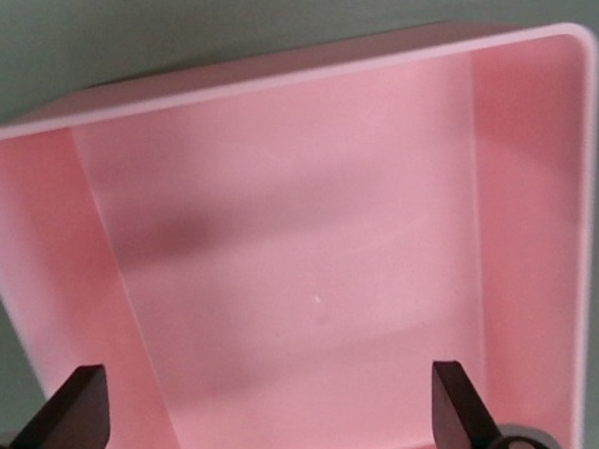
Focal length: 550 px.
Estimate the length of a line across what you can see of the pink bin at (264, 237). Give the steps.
Real size ≈ 24.0 cm
Edge pixels: (21, 340), (590, 235)
Size in pixels = √((590 - 21)² + (340 - 235)²) = 579 px
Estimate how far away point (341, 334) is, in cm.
34.6
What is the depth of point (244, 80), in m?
0.186
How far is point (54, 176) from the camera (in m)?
0.267
